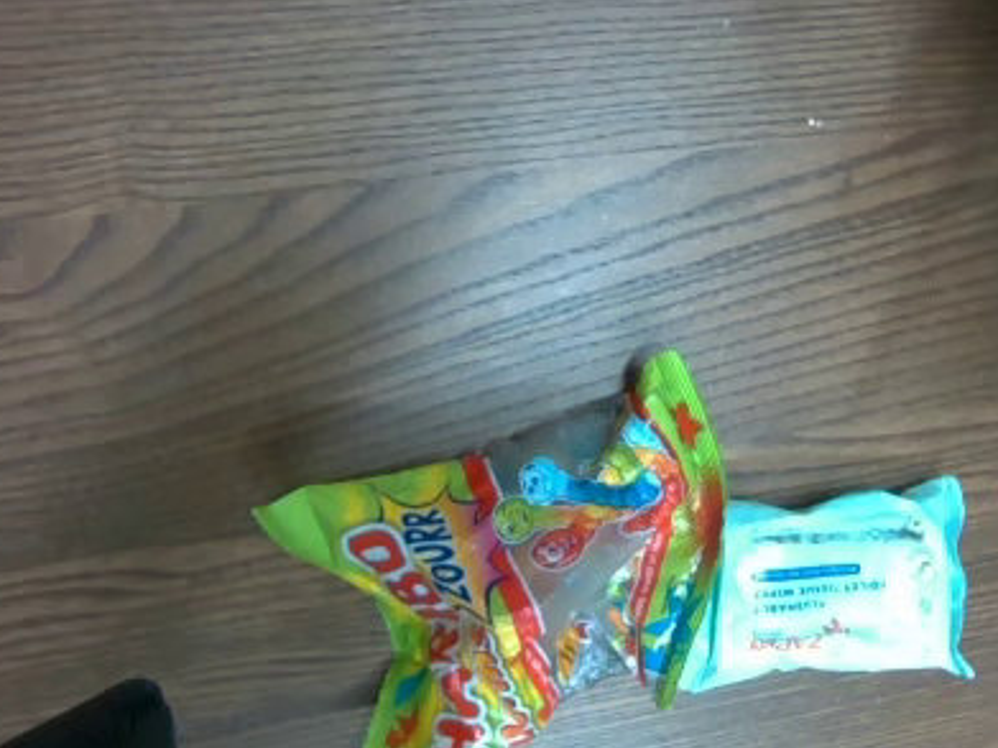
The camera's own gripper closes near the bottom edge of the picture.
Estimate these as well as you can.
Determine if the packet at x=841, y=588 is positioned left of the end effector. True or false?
false
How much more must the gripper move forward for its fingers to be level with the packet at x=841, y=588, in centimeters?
That'd be 20.2 cm.
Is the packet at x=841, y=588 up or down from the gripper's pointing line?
Go down.
